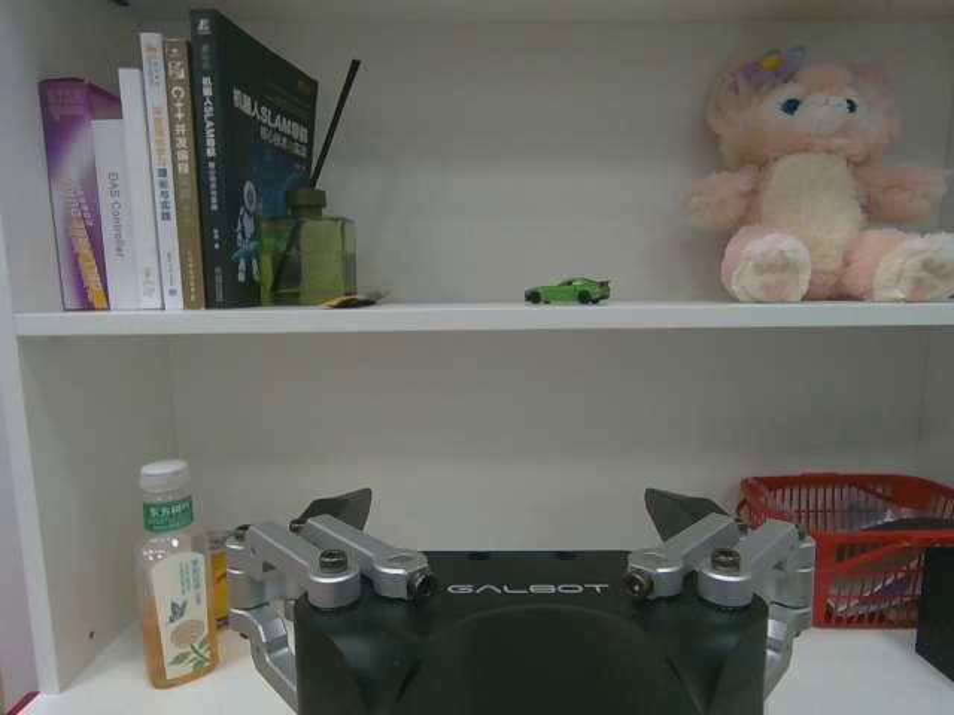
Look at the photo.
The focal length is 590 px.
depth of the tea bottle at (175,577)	0.523 m
